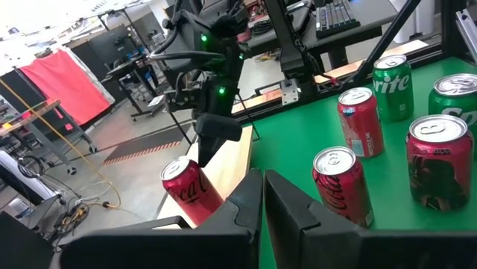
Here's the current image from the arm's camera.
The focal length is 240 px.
forward gripper travel left to the red cola can at 440,138	16.2 centimetres.
nearest to gripper (the red Coca-Cola can at 338,172 | the red canned beverage at 356,100)	The red Coca-Cola can.
the red cola can at 440,138 offset left or right of the jaws	21.9 centimetres right.
